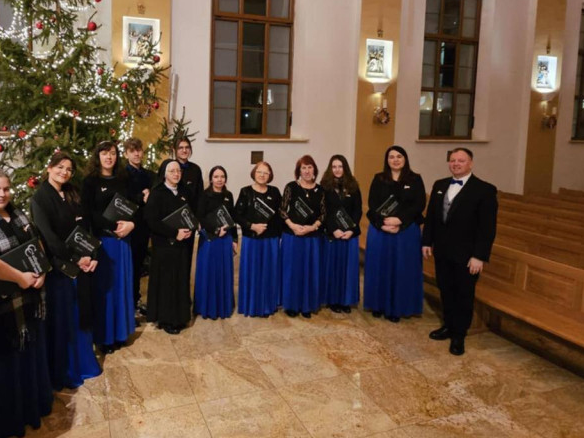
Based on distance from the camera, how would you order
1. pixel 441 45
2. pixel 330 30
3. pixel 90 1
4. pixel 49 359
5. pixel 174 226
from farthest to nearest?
1. pixel 441 45
2. pixel 330 30
3. pixel 90 1
4. pixel 174 226
5. pixel 49 359

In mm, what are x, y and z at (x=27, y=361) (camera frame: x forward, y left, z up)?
(2486, 1455, -781)

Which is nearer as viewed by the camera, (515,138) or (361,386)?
(361,386)

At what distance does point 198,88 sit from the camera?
6.34 meters

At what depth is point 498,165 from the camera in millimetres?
9191

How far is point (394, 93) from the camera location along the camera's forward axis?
771 centimetres

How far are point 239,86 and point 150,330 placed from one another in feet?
14.2

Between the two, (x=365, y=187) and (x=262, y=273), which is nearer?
(x=262, y=273)

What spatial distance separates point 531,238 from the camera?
4985 mm

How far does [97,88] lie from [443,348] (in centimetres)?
386

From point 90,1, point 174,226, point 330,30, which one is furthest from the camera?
point 330,30

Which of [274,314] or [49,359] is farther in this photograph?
[274,314]

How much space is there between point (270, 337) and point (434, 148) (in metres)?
5.65

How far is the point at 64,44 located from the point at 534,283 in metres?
4.76

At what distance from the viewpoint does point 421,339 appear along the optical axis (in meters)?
4.21

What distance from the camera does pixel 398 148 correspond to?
4.14 meters

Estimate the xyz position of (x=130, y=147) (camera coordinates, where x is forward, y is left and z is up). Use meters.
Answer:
(4.08, 1.49, 0.65)

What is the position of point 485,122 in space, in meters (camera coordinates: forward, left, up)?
(8.97, -3.45, 1.81)

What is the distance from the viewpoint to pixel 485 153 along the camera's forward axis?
29.6 ft

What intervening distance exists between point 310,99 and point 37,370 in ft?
18.4

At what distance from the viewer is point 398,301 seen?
14.5ft

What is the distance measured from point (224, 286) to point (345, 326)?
3.61 feet

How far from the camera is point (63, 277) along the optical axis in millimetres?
2692
